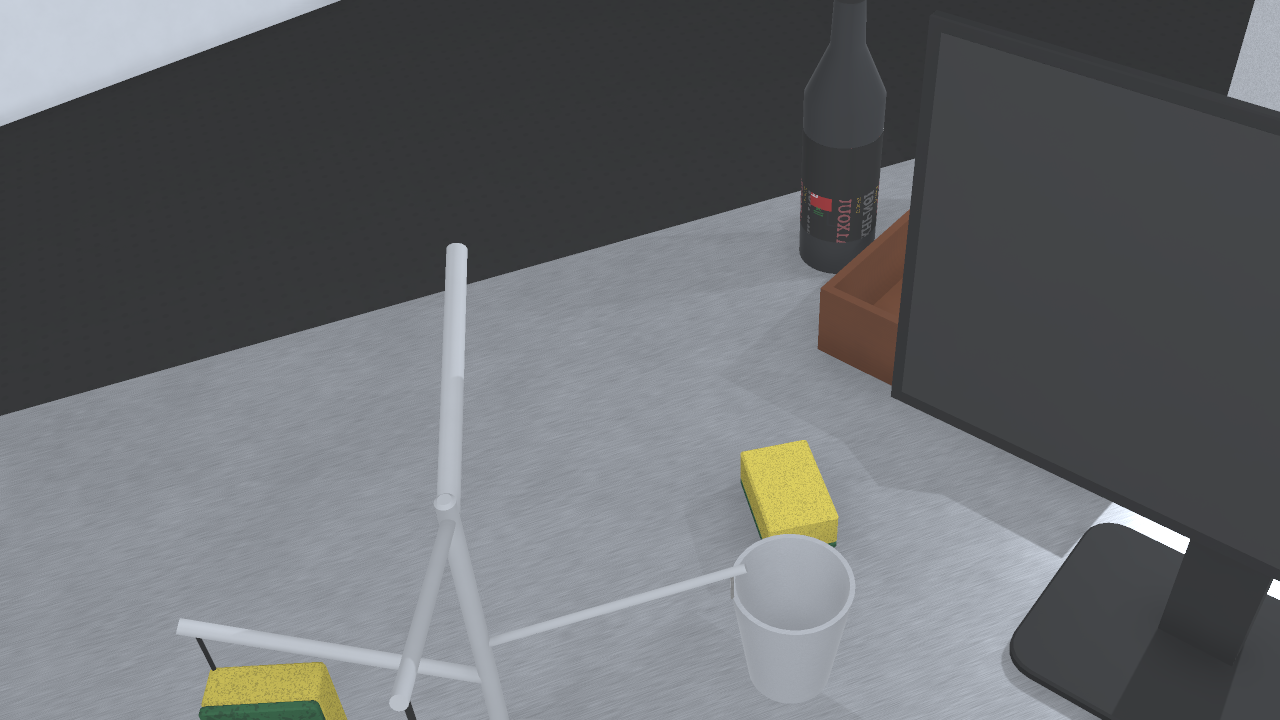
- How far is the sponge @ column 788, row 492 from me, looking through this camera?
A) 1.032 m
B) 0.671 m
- A) 1.032 m
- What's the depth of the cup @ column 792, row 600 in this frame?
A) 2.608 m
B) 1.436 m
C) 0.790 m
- C) 0.790 m
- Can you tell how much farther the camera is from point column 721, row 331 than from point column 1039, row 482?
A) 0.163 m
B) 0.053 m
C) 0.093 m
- A) 0.163 m
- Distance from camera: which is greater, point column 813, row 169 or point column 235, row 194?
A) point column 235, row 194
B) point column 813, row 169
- A) point column 235, row 194
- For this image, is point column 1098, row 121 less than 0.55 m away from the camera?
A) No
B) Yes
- A) No
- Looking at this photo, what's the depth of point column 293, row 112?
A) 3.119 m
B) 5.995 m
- A) 3.119 m
